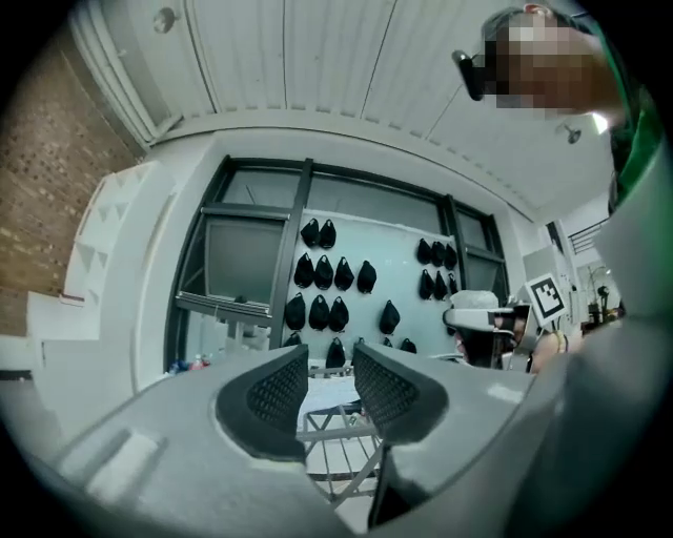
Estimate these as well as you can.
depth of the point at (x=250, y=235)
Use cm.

133 cm

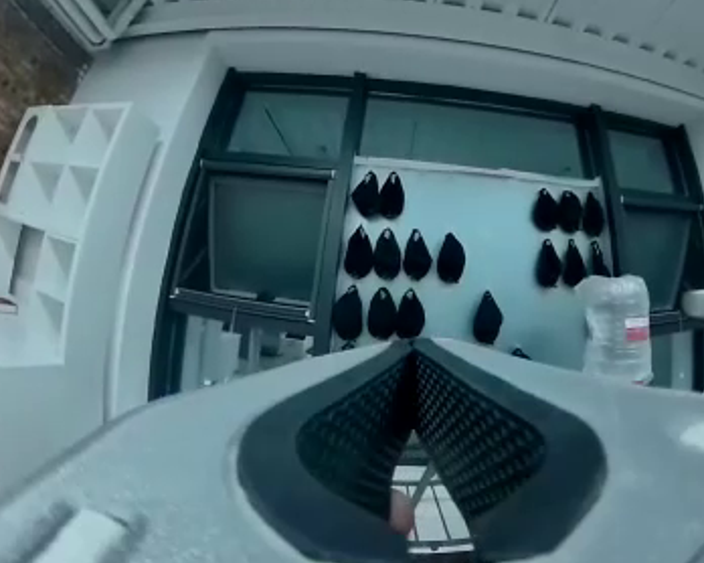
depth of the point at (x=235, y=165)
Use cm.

170 cm

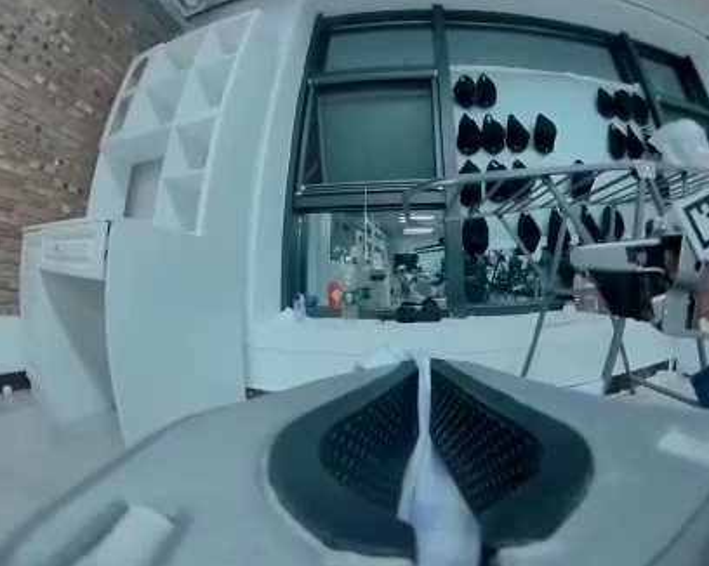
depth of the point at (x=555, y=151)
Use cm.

117 cm

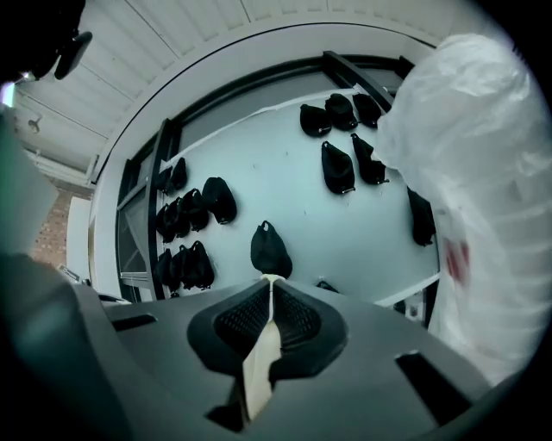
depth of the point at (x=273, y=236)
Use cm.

51 cm

